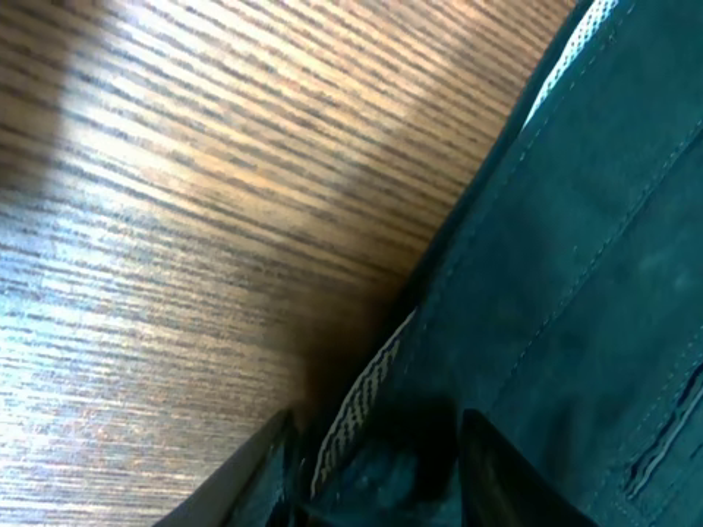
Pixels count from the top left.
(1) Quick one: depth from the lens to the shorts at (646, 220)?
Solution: 12.2 cm
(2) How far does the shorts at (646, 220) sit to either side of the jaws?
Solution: Right: 6.9 cm
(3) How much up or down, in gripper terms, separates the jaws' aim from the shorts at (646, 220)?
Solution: Up: 2.9 cm
